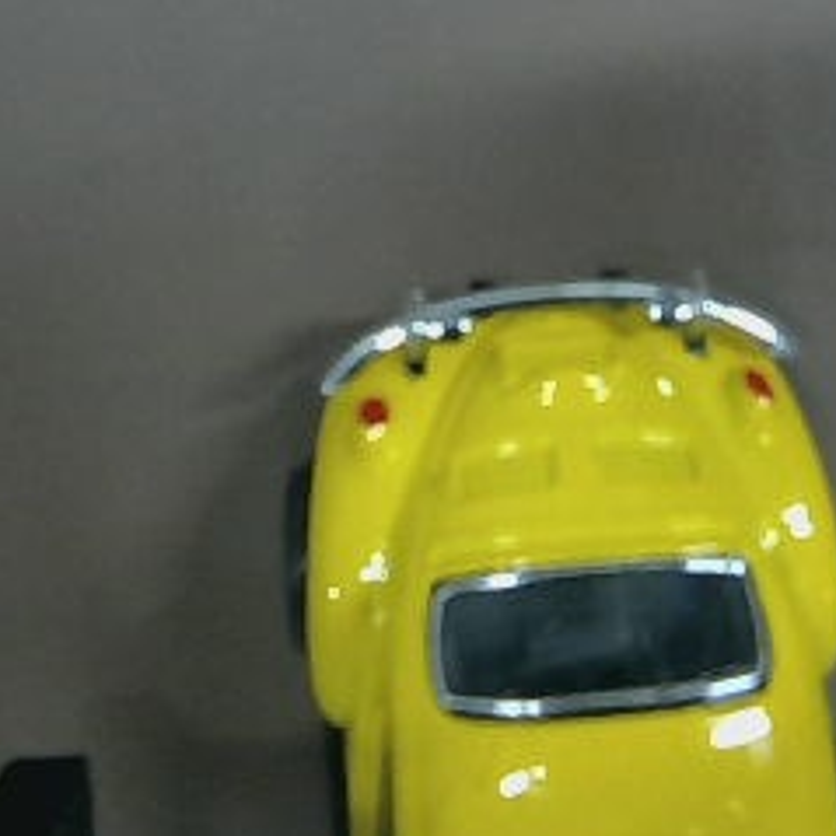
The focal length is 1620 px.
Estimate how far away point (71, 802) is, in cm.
13.9
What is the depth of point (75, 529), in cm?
15.3
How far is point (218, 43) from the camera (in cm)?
14.5
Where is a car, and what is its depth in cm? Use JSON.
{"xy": [571, 578], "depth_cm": 12.4}
